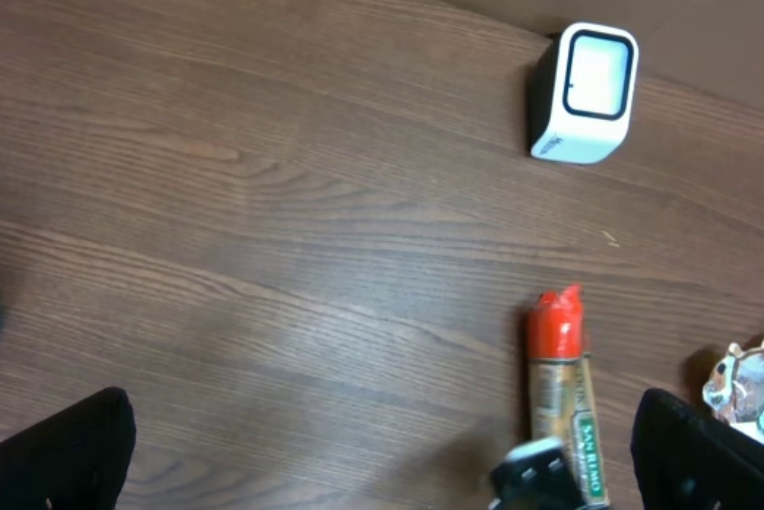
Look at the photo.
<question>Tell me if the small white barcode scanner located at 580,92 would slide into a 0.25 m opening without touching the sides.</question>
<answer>yep</answer>
